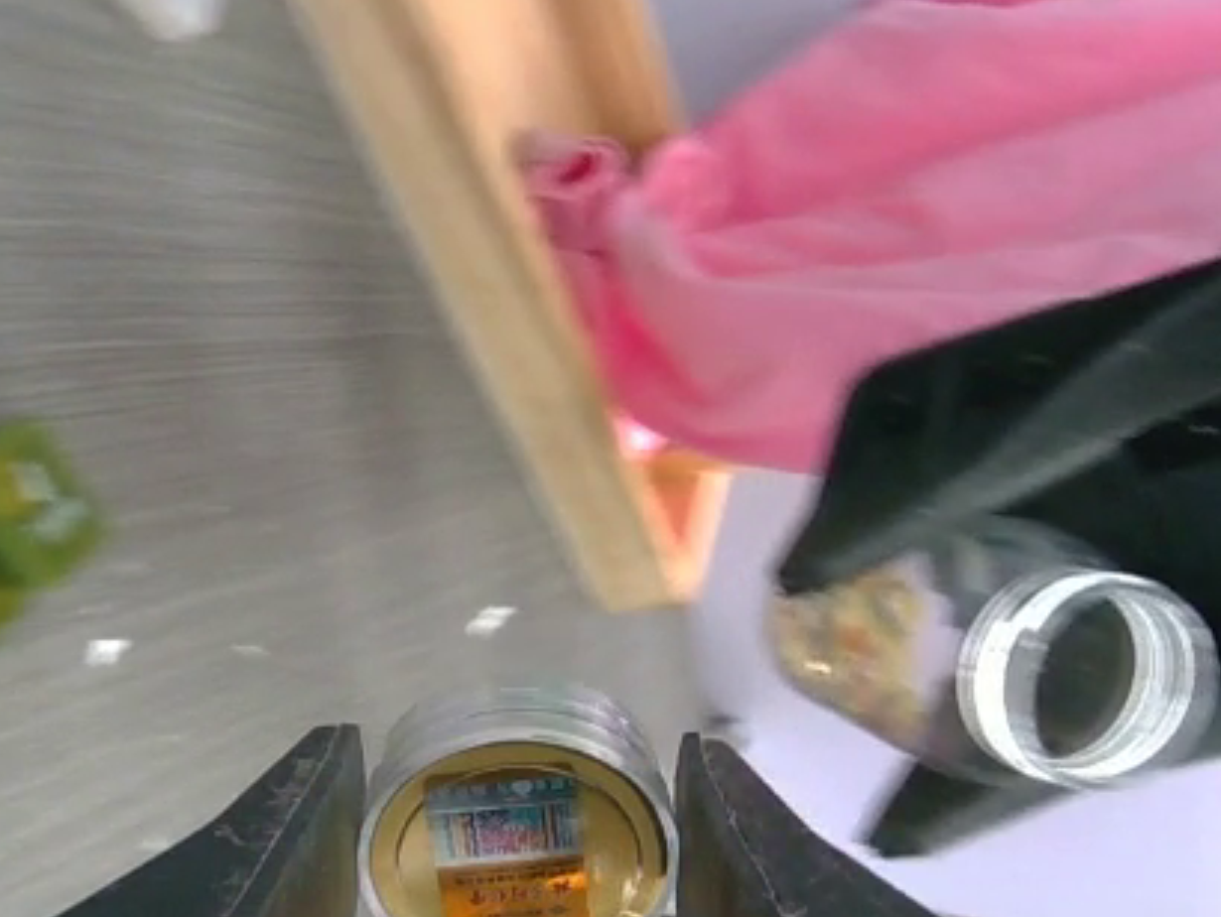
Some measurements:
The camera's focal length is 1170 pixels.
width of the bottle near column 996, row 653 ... 6.2cm.
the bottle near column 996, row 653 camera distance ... 19.3cm.
